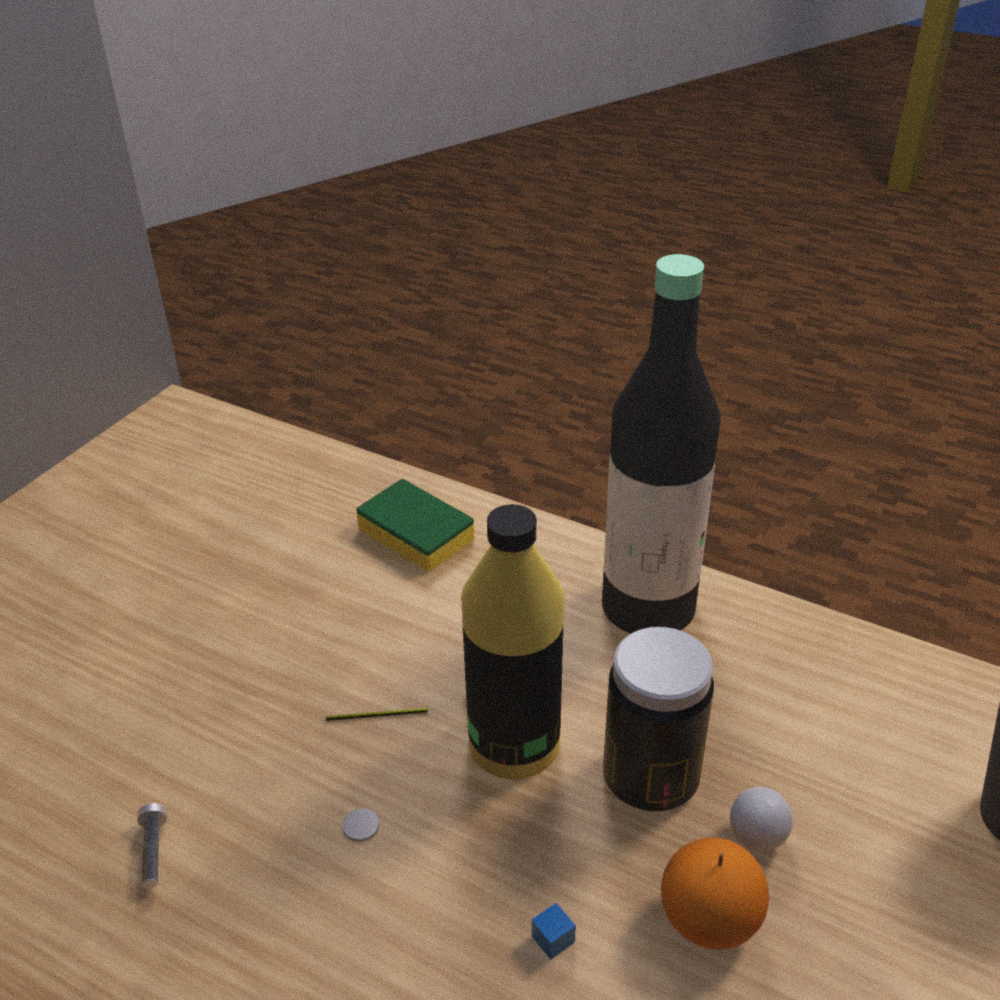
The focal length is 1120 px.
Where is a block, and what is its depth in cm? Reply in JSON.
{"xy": [553, 930], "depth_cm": 66.4}
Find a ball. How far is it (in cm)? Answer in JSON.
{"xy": [761, 819], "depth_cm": 70.2}
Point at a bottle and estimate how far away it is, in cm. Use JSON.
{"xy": [661, 466], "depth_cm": 77.2}
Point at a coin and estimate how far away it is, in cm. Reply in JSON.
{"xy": [360, 824], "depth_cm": 74.4}
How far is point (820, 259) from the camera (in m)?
2.968
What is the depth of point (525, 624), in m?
0.683
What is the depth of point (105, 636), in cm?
88.7
